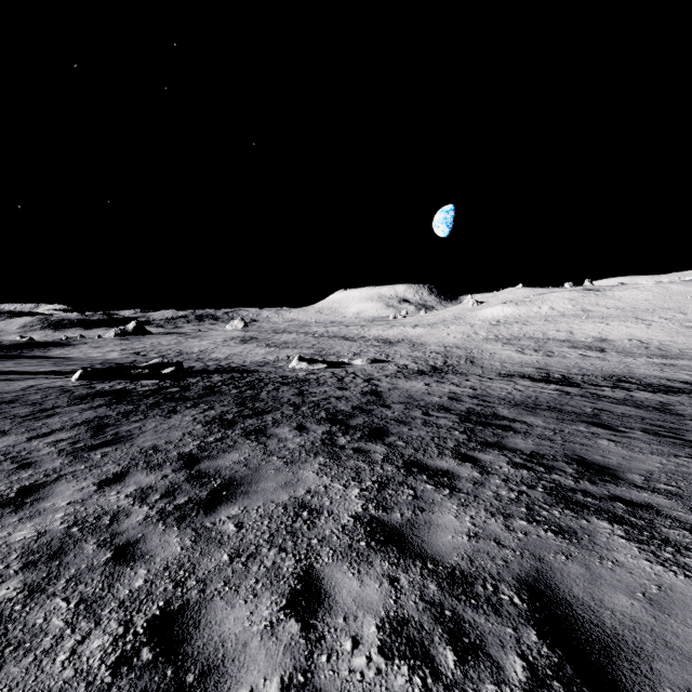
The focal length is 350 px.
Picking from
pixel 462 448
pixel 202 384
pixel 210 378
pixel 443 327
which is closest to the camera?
pixel 462 448

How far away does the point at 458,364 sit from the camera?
32844mm

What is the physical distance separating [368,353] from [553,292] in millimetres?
55836

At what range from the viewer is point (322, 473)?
5594 mm

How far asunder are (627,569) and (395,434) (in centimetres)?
521

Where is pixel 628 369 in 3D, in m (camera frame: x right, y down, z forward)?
(22.63, 1.86, 27.69)

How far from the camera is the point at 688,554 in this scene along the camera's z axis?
3.24 meters

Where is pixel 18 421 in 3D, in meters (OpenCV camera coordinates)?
(-8.78, 2.02, 9.29)

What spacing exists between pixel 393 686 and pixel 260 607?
3.87 feet

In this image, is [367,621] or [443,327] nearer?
[367,621]

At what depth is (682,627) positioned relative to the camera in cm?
244

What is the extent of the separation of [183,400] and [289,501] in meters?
9.62

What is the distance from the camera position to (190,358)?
154 feet

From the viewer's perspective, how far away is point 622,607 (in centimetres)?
264

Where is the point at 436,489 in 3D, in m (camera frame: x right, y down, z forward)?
(1.27, 2.01, 4.85)

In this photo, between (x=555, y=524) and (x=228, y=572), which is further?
(x=555, y=524)

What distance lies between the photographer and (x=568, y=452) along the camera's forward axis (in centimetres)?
645

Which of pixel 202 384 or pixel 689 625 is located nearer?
pixel 689 625

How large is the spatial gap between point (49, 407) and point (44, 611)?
11.2 meters

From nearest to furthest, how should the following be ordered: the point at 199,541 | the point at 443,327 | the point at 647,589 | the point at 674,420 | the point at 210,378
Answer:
the point at 647,589 < the point at 199,541 < the point at 674,420 < the point at 210,378 < the point at 443,327

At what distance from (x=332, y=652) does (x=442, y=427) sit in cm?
682

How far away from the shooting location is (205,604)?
279cm

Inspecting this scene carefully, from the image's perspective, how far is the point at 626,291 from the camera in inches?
2544
